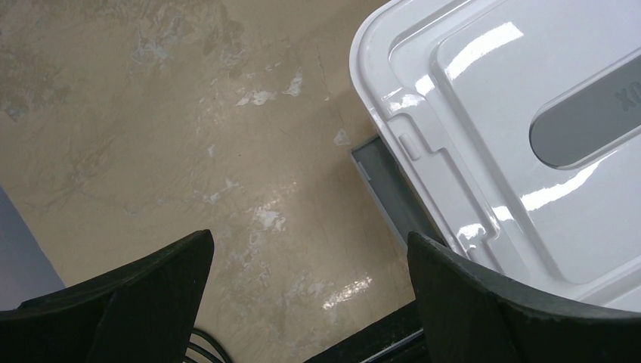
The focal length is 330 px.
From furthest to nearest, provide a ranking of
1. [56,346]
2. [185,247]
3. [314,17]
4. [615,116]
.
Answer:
[314,17]
[615,116]
[185,247]
[56,346]

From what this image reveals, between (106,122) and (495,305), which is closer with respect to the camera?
(495,305)

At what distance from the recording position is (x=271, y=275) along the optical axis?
33.9 cm

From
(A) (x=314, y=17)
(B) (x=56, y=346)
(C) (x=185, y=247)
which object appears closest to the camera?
(B) (x=56, y=346)

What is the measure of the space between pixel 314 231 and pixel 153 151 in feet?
0.611

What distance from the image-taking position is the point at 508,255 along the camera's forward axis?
6.84 inches

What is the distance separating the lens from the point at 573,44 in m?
0.166

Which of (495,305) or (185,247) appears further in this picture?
(185,247)

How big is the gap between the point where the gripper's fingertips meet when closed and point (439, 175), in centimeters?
7.9

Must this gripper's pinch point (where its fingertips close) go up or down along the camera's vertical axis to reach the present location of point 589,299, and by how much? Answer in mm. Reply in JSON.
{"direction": "down", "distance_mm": 38}

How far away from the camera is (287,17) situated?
12.68 inches

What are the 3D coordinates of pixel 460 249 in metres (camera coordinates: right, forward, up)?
(0.074, 0.176, -0.036)

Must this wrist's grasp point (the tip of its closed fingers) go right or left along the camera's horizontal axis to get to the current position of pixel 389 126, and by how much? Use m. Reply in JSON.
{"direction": "right", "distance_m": 0.042}

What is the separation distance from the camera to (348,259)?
334 mm

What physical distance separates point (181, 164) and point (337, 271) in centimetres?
19.5

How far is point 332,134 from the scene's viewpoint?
1.074 feet

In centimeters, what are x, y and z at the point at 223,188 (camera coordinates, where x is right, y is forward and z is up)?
(-10.4, 33.5, -0.6)

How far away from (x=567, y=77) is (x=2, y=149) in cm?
49.9

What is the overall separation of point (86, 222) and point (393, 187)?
0.331m

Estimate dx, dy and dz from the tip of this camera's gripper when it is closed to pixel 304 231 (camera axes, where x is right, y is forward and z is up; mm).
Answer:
(-14, 186, -26)

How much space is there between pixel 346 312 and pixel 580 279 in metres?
0.218

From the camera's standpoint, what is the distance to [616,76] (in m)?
0.166

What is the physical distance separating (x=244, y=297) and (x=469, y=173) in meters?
0.265

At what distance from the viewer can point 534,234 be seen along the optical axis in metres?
0.172

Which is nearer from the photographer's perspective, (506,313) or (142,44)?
(506,313)

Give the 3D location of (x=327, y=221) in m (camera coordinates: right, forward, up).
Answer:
(0.003, 0.333, -0.039)

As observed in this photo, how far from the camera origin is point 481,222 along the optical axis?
17.5cm
